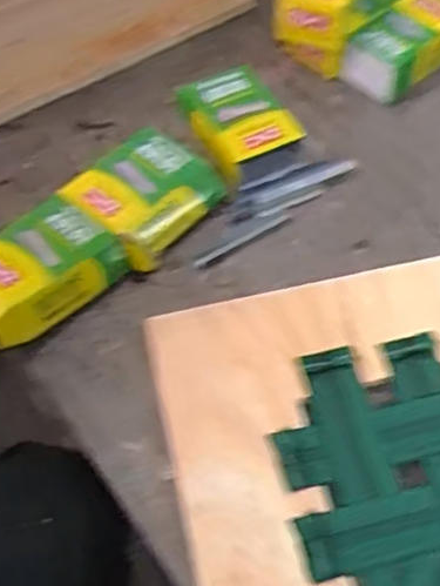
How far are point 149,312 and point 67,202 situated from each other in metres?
0.121

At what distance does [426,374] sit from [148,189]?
0.286 metres

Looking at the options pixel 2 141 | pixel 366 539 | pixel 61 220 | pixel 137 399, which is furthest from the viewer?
pixel 2 141

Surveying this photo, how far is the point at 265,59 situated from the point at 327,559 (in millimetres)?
537

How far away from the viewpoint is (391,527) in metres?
0.524

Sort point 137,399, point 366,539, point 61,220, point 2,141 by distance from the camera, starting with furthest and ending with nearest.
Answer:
point 2,141 → point 61,220 → point 137,399 → point 366,539

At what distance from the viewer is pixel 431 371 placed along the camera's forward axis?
0.595 metres

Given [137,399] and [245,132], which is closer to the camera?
[137,399]

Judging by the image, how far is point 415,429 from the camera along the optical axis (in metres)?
0.568

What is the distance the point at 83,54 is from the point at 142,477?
1.456 ft

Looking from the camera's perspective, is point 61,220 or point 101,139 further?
point 101,139

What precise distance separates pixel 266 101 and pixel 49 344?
1.010 ft

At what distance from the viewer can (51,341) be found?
0.631m

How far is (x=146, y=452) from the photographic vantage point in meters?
0.578

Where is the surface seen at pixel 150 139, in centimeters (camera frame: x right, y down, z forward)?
(-6.2, -13.9, 70.7)

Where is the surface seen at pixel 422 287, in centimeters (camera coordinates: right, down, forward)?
(17.2, -0.5, 63.5)

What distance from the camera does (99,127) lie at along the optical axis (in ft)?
2.507

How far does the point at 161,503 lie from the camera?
0.547m

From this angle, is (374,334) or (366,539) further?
(374,334)

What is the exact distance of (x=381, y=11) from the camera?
2.581 feet

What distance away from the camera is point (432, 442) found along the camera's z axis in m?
0.561

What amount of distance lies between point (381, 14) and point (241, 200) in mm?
266

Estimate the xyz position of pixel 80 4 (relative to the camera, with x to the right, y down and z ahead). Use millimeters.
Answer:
(-134, -281, 771)
